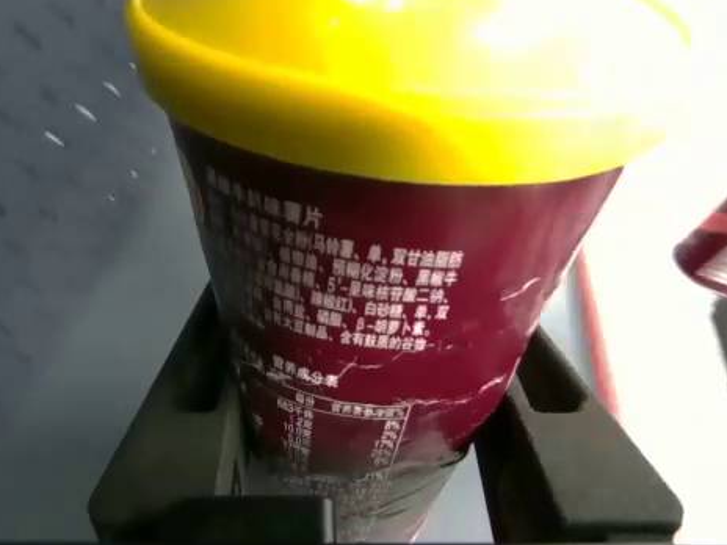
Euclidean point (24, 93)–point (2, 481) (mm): 171
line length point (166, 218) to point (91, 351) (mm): 109
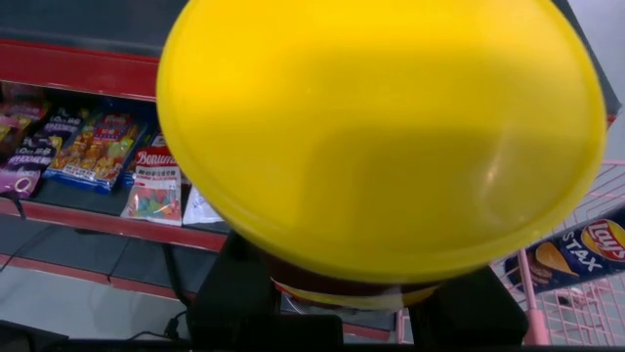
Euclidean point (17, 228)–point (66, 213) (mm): 632
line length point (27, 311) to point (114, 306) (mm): 273
